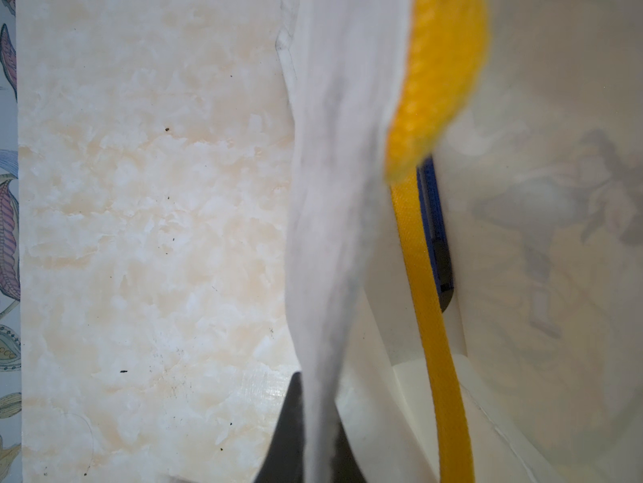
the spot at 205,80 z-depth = 254 mm
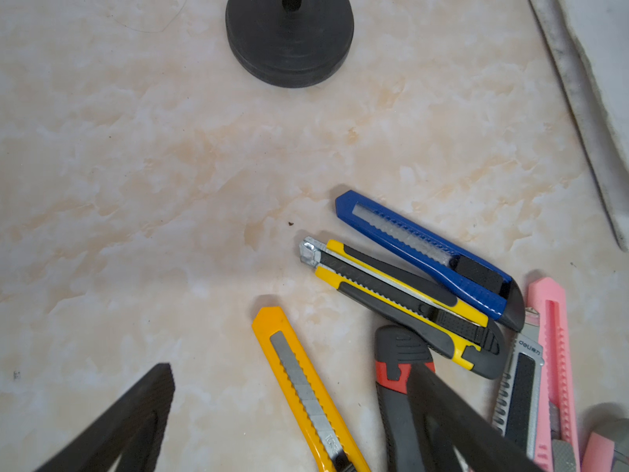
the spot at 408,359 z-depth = 182 mm
